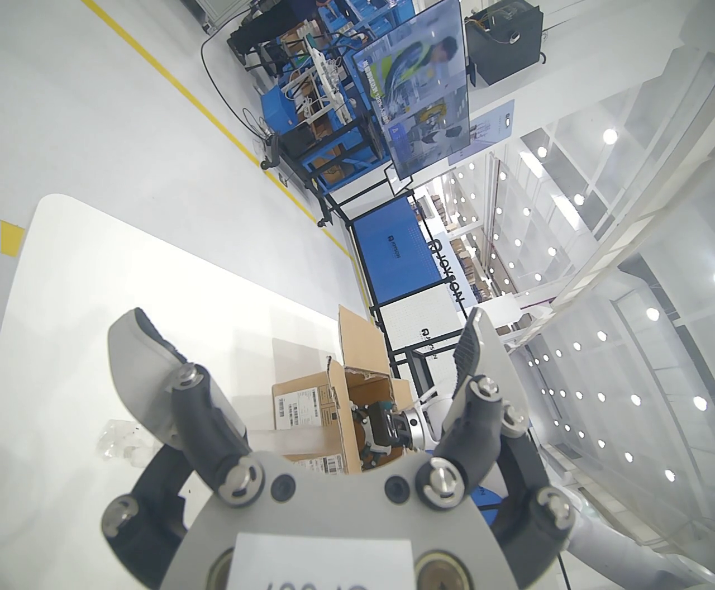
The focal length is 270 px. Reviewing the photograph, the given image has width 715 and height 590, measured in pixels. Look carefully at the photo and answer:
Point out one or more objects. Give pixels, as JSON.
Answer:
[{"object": "crumpled clear plastic bag", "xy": [120, 441]}]

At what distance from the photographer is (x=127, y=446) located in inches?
11.39

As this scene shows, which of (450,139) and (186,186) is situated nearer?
(186,186)

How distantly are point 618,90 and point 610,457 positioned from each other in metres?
6.884

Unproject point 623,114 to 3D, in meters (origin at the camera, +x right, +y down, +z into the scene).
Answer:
(3.645, -2.407, 3.065)

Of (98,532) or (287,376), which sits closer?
(98,532)

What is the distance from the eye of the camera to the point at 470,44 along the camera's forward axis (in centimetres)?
282.0

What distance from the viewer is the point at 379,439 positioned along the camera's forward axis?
43.5 centimetres

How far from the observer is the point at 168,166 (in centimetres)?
138.5

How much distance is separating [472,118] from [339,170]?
1.756 meters

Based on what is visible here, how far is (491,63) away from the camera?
115.12 inches

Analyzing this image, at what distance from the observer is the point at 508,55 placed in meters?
2.797

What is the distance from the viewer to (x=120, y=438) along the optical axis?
28.6cm

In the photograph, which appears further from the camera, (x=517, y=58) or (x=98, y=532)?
(x=517, y=58)

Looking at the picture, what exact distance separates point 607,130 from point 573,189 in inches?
38.81

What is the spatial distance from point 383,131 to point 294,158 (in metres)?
0.904

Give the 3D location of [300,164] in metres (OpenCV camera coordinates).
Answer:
(-0.421, -1.395, 2.727)

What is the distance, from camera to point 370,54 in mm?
1963
